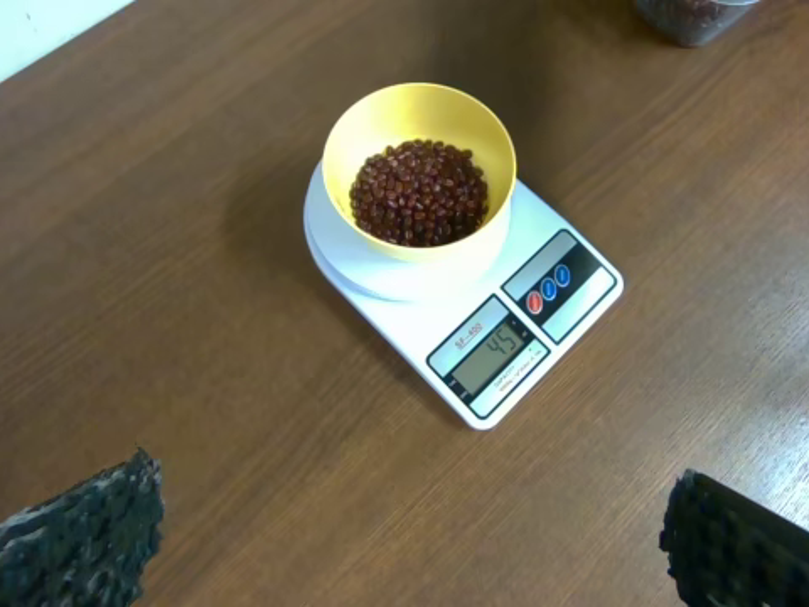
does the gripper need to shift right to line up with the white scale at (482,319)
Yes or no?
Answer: yes
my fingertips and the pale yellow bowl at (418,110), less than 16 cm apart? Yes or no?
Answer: no
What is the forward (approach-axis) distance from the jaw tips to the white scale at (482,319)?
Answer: 26.0 cm
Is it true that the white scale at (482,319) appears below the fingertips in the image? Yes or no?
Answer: no
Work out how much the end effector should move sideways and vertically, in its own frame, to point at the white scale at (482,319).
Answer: 4.1 cm right, 10.1 cm down
